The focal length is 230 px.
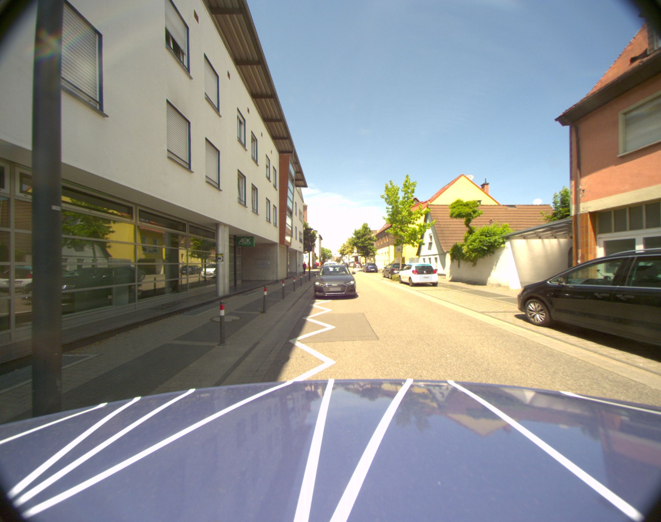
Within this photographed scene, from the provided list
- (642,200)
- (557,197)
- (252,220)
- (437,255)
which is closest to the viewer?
(642,200)

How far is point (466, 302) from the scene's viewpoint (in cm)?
937

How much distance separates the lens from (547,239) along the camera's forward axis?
12009 mm

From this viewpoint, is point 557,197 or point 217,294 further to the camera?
point 557,197

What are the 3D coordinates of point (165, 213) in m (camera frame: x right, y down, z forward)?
(-4.72, -1.42, 6.60)

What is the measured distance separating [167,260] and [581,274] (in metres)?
12.0

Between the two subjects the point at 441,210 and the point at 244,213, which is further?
the point at 441,210

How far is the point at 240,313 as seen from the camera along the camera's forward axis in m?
7.52

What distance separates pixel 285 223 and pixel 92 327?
13.8 meters

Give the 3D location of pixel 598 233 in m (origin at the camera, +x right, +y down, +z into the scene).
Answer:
(9.42, -1.06, 8.18)

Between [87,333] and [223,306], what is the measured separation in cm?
387

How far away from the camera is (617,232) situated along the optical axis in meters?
7.66

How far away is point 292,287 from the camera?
1500 centimetres

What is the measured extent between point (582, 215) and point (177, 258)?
15457 millimetres

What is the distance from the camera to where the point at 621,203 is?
287 inches

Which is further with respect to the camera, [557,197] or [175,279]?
[557,197]

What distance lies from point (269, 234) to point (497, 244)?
13343mm

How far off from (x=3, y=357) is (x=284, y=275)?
18444 mm

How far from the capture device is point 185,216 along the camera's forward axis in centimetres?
688

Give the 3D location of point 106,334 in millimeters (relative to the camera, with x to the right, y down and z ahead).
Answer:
(-4567, 1428, 4697)

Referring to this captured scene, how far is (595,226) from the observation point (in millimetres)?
8260

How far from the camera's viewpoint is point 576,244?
8.67 meters

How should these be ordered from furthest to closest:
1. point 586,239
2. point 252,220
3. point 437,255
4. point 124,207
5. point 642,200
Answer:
1. point 437,255
2. point 252,220
3. point 586,239
4. point 642,200
5. point 124,207
